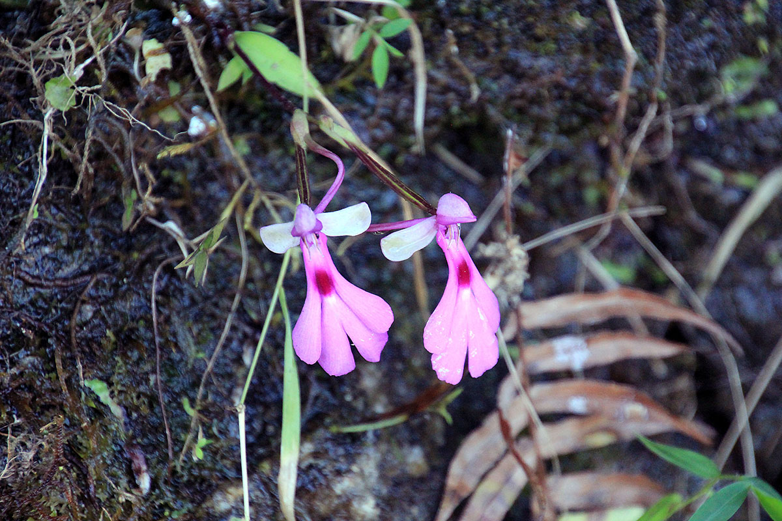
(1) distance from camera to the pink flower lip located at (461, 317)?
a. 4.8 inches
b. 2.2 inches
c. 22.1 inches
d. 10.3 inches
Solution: a
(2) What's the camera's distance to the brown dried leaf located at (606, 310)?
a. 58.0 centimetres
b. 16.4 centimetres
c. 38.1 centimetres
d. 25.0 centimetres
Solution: b
